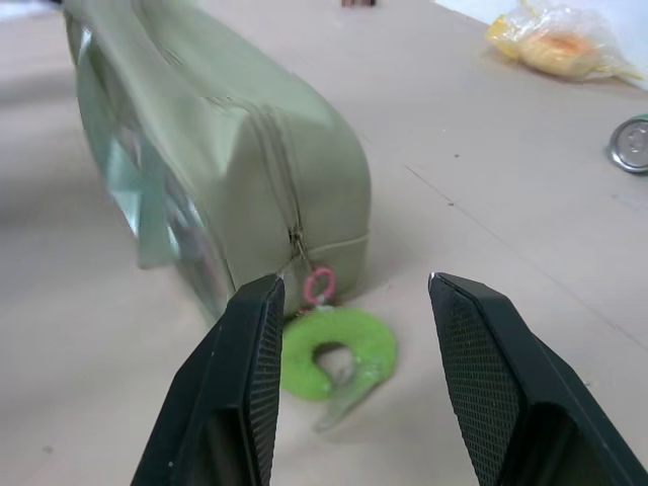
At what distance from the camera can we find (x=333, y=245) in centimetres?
21.8

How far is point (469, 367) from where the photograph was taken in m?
0.077

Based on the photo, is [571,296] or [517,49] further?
[517,49]

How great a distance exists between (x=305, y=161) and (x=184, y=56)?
9.2 centimetres

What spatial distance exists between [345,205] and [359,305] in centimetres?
8.2

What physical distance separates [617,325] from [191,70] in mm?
306

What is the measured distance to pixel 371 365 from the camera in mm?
232

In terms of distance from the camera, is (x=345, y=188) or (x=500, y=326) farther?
(x=345, y=188)

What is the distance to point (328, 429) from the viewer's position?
207mm

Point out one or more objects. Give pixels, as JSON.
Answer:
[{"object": "green plush keychain", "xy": [338, 351]}]

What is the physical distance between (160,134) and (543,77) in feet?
1.759

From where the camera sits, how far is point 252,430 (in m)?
0.062

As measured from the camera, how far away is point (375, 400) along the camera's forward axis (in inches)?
8.53

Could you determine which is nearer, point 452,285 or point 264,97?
point 452,285

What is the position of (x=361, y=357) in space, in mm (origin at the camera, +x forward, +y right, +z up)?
(234, 25, -68)

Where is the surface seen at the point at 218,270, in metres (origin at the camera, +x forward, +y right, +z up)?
(0.183, -0.047, -0.013)

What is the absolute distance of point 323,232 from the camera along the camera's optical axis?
0.209m

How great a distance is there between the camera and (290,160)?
178mm
